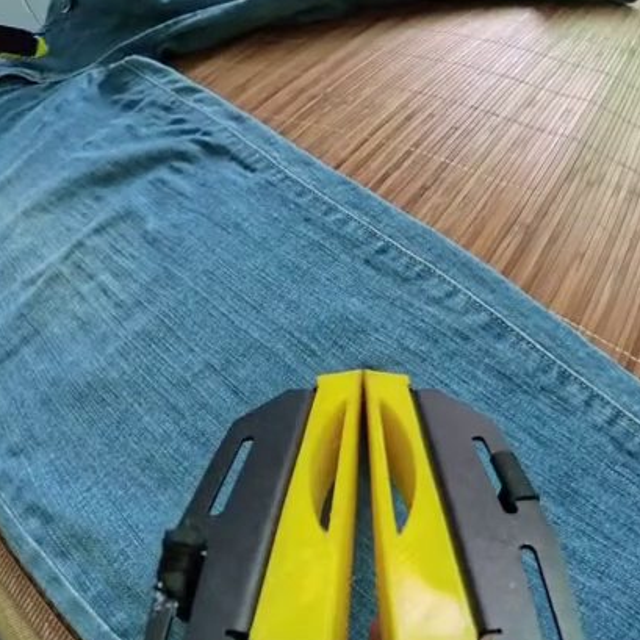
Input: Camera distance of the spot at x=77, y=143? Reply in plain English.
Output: The spot at x=77, y=143 has a depth from the camera of 37.8 centimetres.
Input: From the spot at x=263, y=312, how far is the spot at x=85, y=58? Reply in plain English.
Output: The direct distance between the spot at x=263, y=312 and the spot at x=85, y=58 works out to 52.9 centimetres.
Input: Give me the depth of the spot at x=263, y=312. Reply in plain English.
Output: In this image, the depth of the spot at x=263, y=312 is roughly 22.6 centimetres.
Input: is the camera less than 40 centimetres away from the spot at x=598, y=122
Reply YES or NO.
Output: YES.
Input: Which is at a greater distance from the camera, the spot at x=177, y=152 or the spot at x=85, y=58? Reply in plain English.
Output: Comparing the spot at x=177, y=152 with the spot at x=85, y=58, the object at greater depth is the spot at x=85, y=58.
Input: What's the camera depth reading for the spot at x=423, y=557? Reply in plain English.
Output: The camera sees the spot at x=423, y=557 at a depth of 6.5 centimetres.
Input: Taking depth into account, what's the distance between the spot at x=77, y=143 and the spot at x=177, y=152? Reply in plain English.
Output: The real-world distance between the spot at x=77, y=143 and the spot at x=177, y=152 is approximately 14.4 centimetres.
